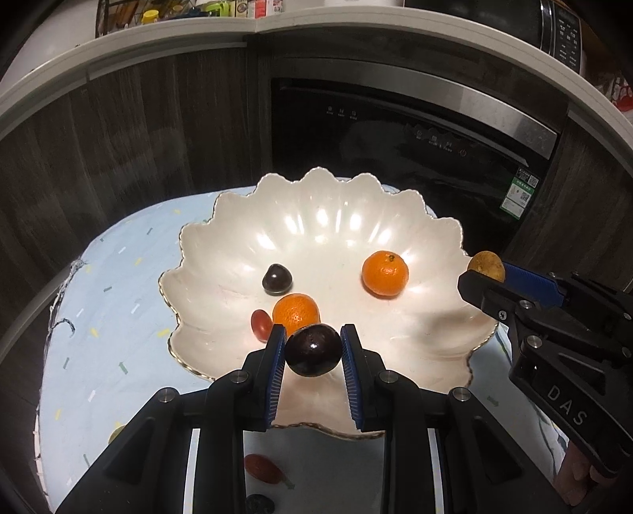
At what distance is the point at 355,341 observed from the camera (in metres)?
0.098

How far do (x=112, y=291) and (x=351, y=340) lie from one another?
289 mm

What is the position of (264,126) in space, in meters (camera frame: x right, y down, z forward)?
(-0.132, -0.338, 0.556)

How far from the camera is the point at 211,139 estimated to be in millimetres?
477

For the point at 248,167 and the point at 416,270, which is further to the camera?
the point at 248,167

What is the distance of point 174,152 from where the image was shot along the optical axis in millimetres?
419

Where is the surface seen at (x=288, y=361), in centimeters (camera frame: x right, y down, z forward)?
(-1.3, 4.8, 10.4)

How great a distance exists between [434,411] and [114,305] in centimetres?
30.7

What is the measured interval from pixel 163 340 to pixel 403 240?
27.6cm

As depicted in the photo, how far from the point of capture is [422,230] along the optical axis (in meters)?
0.254

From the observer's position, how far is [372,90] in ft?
1.177

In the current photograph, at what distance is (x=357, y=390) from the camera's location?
71mm

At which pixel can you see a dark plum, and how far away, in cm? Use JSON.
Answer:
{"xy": [277, 279], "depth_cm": 22.2}

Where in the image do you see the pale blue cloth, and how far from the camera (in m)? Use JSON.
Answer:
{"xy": [118, 301], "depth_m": 0.210}

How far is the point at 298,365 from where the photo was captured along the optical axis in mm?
101

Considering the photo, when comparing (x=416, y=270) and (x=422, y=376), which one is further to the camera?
(x=416, y=270)

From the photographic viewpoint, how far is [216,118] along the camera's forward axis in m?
0.455

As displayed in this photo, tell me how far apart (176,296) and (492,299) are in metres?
0.208

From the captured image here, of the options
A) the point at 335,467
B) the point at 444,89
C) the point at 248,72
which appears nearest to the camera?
the point at 335,467
